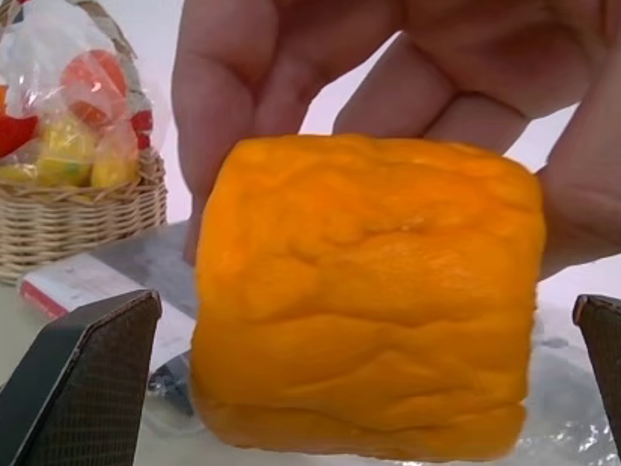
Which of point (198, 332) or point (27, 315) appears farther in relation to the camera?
point (27, 315)

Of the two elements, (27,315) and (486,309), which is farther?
(27,315)

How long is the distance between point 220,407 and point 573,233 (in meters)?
0.065

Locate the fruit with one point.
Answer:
(368, 294)

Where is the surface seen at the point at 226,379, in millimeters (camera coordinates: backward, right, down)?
(-95, -14, 24)

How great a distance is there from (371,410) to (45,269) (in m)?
0.405

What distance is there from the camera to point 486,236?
0.310ft

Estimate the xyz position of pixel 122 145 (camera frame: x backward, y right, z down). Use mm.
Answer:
(-501, -160, -74)

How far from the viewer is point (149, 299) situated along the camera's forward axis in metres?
0.097

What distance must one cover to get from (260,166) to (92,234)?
43.3 centimetres

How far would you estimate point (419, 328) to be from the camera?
92 millimetres

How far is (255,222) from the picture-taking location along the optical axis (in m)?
0.096

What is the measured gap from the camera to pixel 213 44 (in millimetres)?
121

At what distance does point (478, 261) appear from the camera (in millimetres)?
93

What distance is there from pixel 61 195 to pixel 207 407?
0.423 metres

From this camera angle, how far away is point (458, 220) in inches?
3.75

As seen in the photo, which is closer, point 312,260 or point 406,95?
point 312,260

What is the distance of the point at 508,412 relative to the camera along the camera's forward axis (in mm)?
96
